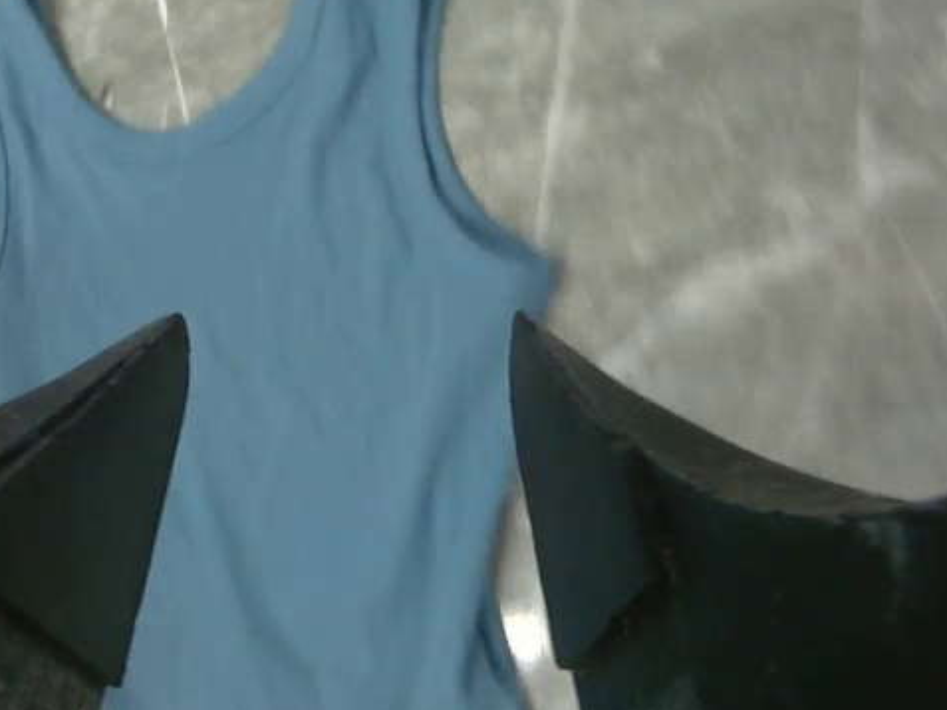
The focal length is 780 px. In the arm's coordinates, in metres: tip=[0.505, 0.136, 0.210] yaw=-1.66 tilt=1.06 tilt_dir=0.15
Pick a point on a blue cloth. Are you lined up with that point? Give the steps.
Blue cloth: at (320, 242)
Spot straight below the gripper: (543, 341)
Offset right in the image ≈ -0.102 m
Offset up in the image ≈ 0.046 m
Image right, in the arm's axes = (cos(yaw), sin(yaw)) = (cos(-1.66), sin(-1.66)) = (-0.089, -0.996)
Image up, in the arm's axes = (-sin(yaw), cos(yaw)) = (0.996, -0.089)
Move = offset right * image right + offset up * image up = -0.102 * (-0.089, -0.996) + 0.046 * (0.996, -0.089) = (0.055, 0.097) m
Target = tip + move = (0.505, 0.136) + (0.055, 0.097) = (0.560, 0.233) m
Distance to move = sqrt(0.055^2 + 0.097^2) = 0.112 m
Lined up (within 0.02 m)? 0.112 >= 0.02, so no
